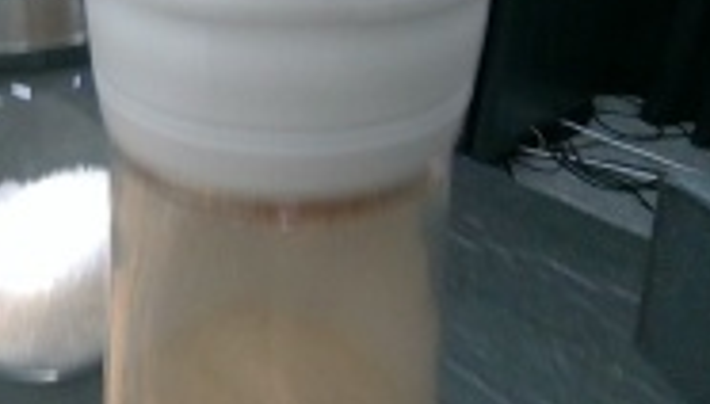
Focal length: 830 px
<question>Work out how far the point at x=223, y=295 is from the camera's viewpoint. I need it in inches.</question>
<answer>4.7</answer>
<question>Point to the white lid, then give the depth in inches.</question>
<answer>x=292, y=28, 3.9 inches</answer>
